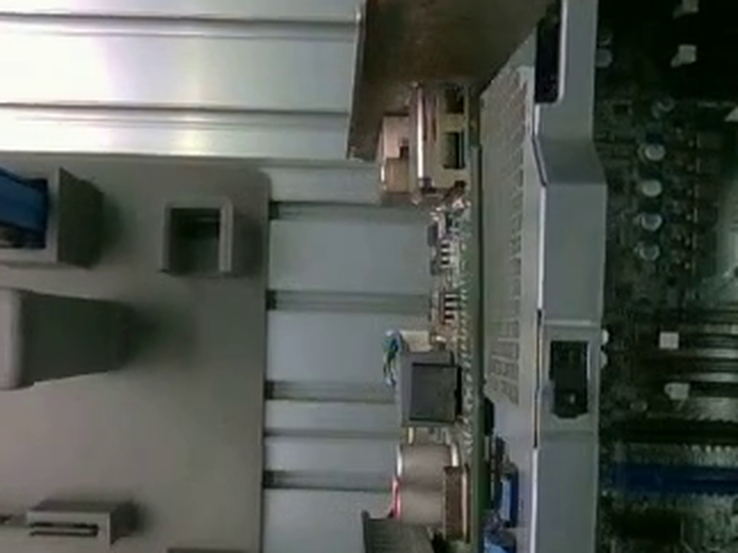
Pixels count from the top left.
pixel (613, 220) depth estimate (centimeters) = 37.8
estimated depth of pixel (222, 364) (centimeters) = 38.8
Distance (pixel (613, 220), pixel (682, 51)) (centimeters) = 7.1
depth reading for pixel (682, 51) (centimeters) = 36.1
camera depth of pixel (323, 300) (centimeters) = 39.4
pixel (222, 364) to pixel (263, 39) dist (centimeters) = 14.2
